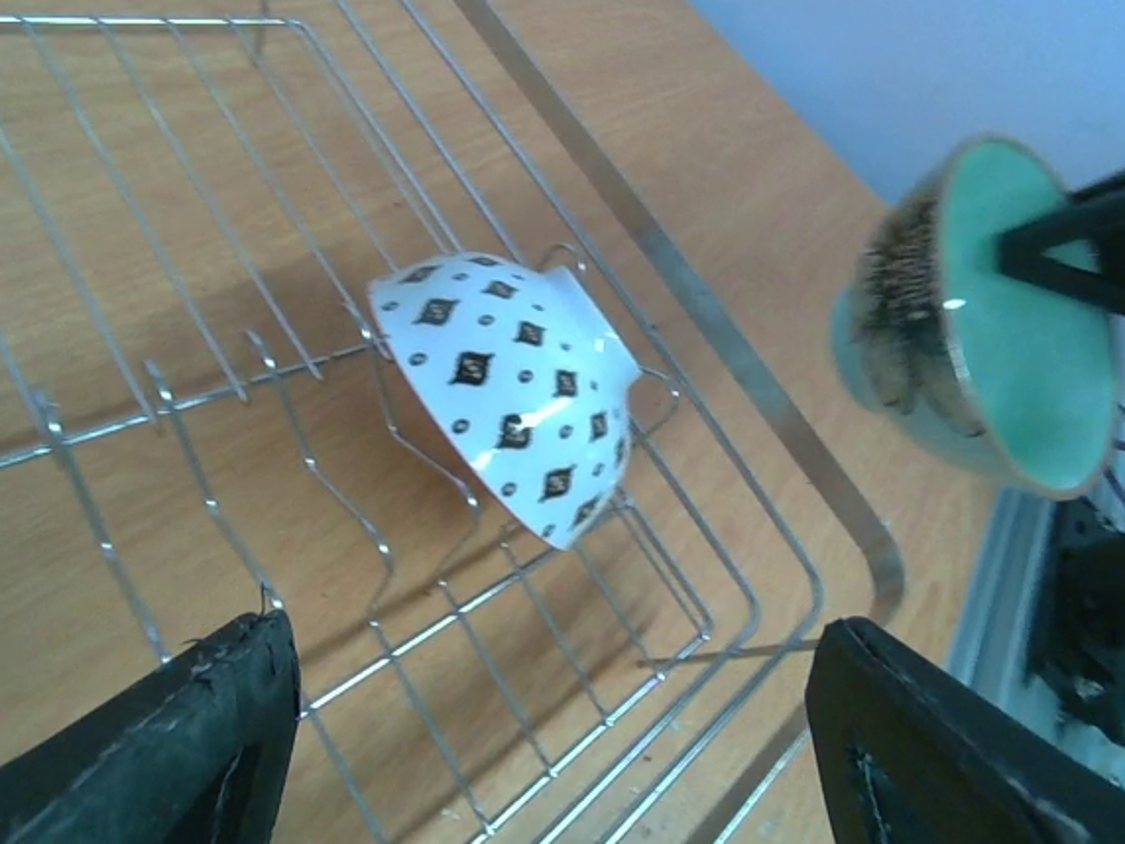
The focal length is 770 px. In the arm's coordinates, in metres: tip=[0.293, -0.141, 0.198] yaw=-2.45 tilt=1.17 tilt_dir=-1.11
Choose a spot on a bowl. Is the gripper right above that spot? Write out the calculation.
Bowl: at (506, 351)
Going straight down, the gripper lands at: (256, 839)
Error right in the image ~ 0.024 m
Error up in the image ~ 0.117 m
Image right, in the arm's axes = (cos(yaw), sin(yaw)) = (cos(-2.45), sin(-2.45)) = (-0.770, -0.638)
Image up, in the arm's axes = (-sin(yaw), cos(yaw)) = (0.638, -0.770)
Move = error right * image right + error up * image up = 0.024 * (-0.770, -0.638) + 0.117 * (0.638, -0.770) = (0.056, -0.105) m
Goal = tip + move = (0.293, -0.141) + (0.056, -0.105) = (0.349, -0.246) m
Length of the move = sqrt(0.056**2 + (-0.105)**2) = 0.119 m
Lined up (within 0.02 m)? 0.119 >= 0.02, so no
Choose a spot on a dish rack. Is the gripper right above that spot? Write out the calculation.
Dish rack: at (258, 357)
Going straight down, the gripper lands at: (256, 839)
Error right in the image ~ -0.039 m
Error up in the image ~ 0.169 m
Image right, in the arm's axes = (cos(yaw), sin(yaw)) = (cos(-2.45), sin(-2.45)) = (-0.770, -0.638)
Image up, in the arm's axes = (-sin(yaw), cos(yaw)) = (0.638, -0.770)
Move = error right * image right + error up * image up = -0.039 * (-0.770, -0.638) + 0.169 * (0.638, -0.770) = (0.138, -0.105) m
Goal = tip + move = (0.293, -0.141) + (0.138, -0.105) = (0.431, -0.246) m
Length of the move = sqrt(0.138**2 + (-0.105)**2) = 0.173 m
Lined up (within 0.02 m)? 0.173 >= 0.02, so no
